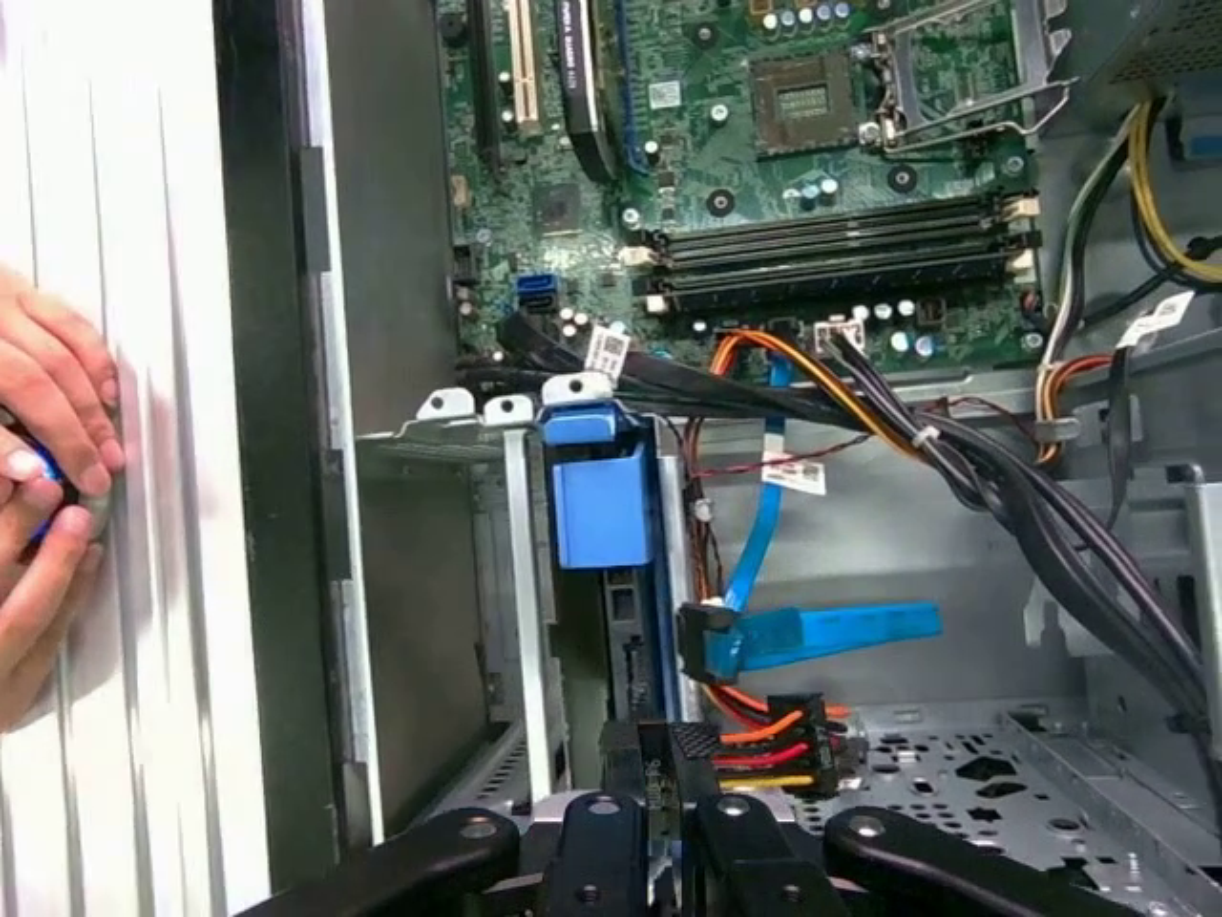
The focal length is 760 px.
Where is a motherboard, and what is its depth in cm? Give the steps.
Pixel: (680, 170)
Endpoints: (451, 186), (1035, 186)
Size in the image = 1035 - 451 = 584 px
Actual size ≈ 24.6 cm
Distance from the camera = focal length · actual size / size in the image = 760 · 24.6 / 584 = 32.0 cm
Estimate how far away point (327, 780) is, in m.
0.178
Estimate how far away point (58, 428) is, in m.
0.350
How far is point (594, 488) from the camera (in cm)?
18.6
